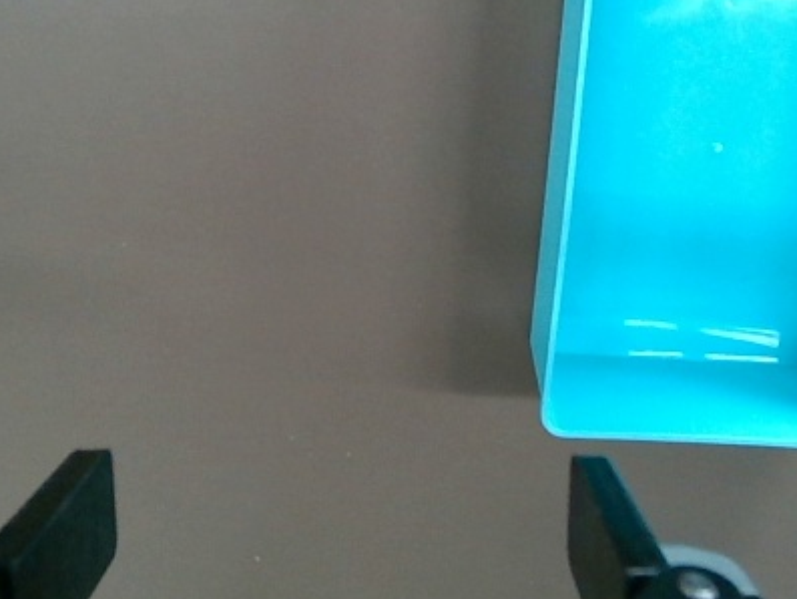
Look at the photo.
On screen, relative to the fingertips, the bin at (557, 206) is higher.
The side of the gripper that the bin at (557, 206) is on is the right.
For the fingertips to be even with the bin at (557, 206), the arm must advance 29.1cm.
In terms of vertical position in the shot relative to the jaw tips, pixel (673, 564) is further down.
